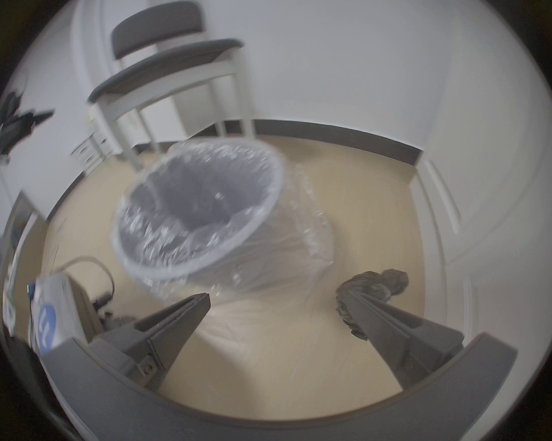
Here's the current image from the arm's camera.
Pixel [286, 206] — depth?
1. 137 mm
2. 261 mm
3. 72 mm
1.
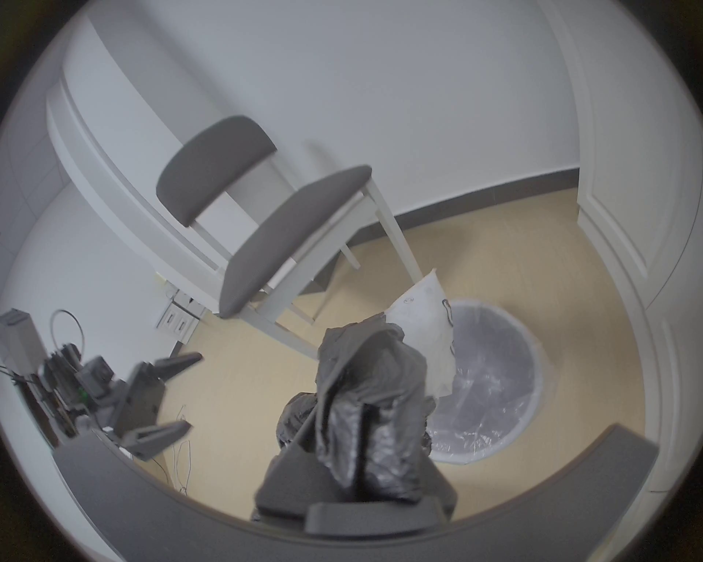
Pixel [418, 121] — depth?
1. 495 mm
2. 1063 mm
1.
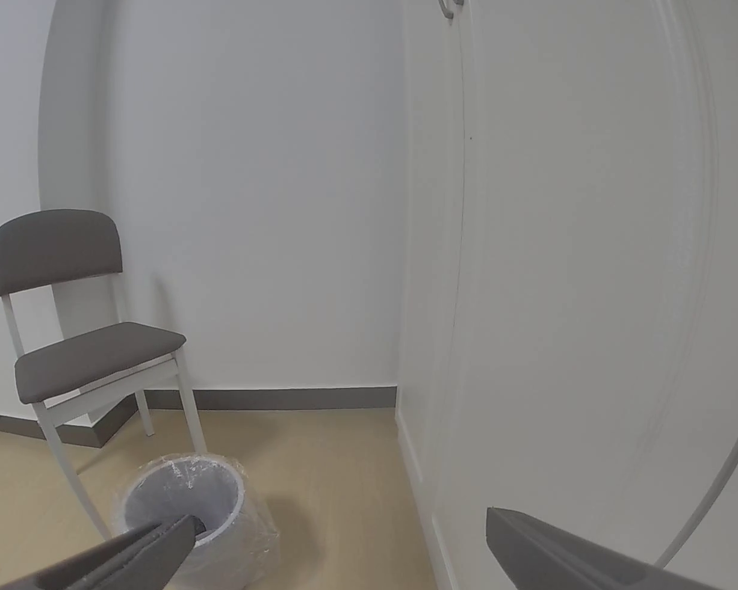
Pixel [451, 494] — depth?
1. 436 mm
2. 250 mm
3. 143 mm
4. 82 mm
1.
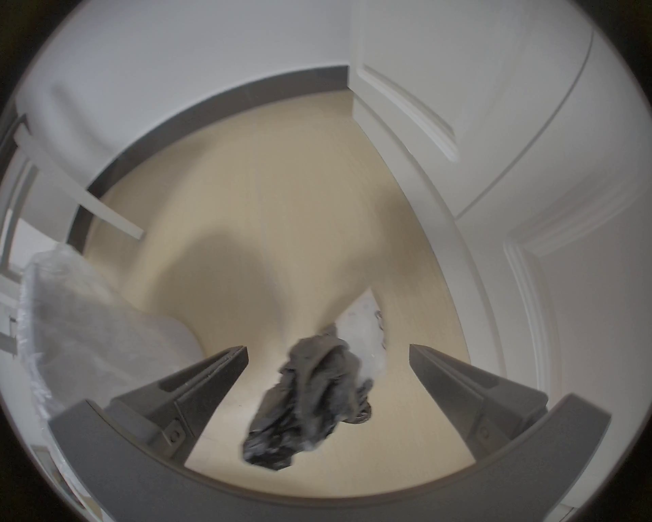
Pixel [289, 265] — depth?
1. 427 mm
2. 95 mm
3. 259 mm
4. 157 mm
3.
